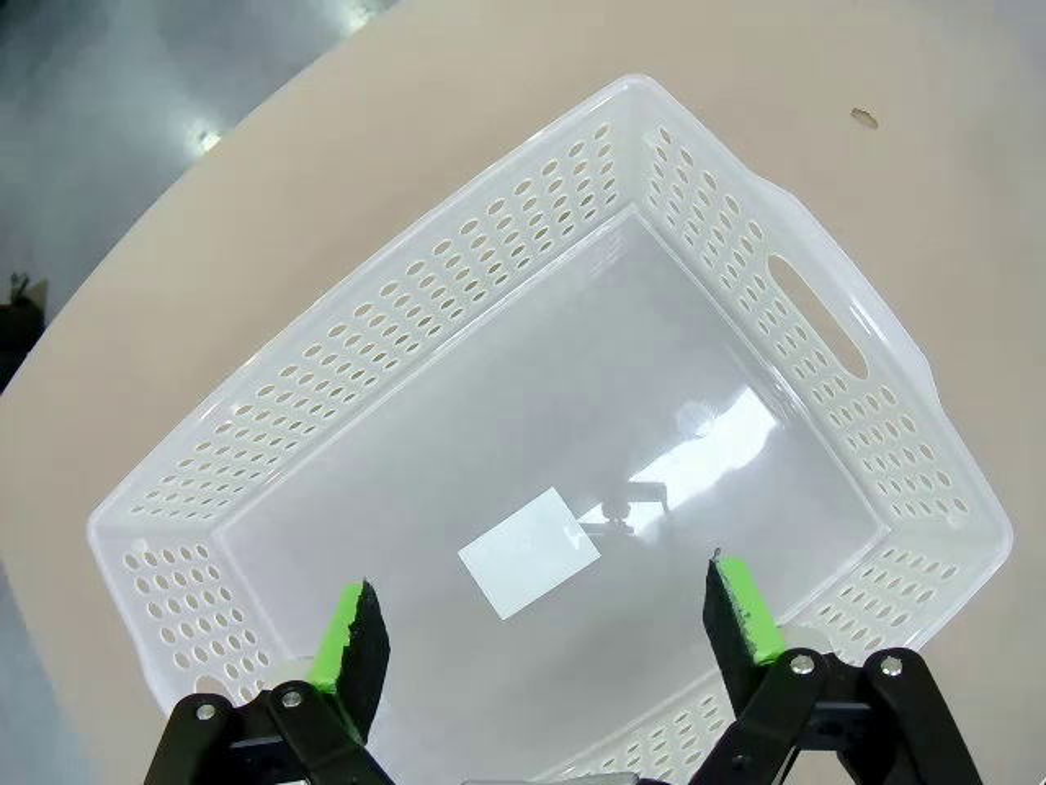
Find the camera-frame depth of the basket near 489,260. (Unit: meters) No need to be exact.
Roughly 0.23 m from the viewpoint.
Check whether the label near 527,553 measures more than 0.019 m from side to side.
Yep
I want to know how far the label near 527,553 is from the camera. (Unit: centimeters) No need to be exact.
24 cm from the camera.
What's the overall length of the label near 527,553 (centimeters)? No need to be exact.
My estimate is 5 cm.
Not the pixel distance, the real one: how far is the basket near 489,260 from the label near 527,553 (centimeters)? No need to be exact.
12 cm or so.
